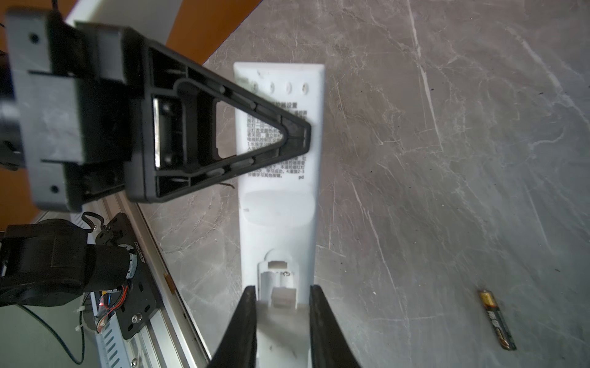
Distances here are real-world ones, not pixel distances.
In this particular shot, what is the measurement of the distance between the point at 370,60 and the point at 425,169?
7.55 inches

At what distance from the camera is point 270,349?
0.320 feet

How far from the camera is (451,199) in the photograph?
238 mm

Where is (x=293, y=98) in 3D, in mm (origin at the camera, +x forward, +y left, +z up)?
(107, -3, 39)

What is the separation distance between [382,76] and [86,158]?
0.360 metres

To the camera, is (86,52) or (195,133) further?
(195,133)

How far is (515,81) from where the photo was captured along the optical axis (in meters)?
0.258

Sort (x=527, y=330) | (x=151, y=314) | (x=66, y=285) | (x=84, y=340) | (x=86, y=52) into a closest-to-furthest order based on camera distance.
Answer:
1. (x=86, y=52)
2. (x=527, y=330)
3. (x=66, y=285)
4. (x=151, y=314)
5. (x=84, y=340)

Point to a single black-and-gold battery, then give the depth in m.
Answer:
(498, 319), 0.188 m

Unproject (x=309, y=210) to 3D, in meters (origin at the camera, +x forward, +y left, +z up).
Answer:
(0.122, -0.013, -0.018)

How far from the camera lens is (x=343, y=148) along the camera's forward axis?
0.990ft

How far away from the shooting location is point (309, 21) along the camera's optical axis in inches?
16.46

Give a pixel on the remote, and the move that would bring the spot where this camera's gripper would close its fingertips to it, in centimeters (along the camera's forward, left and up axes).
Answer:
(277, 216), offset (2.8, 0.5, 2.9)

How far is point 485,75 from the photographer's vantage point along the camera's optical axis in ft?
0.894

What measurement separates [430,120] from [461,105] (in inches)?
1.59

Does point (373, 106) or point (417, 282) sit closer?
point (417, 282)

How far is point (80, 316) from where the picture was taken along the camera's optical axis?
1.146 feet

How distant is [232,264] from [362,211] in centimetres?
19.4

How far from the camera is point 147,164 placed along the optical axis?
91 millimetres
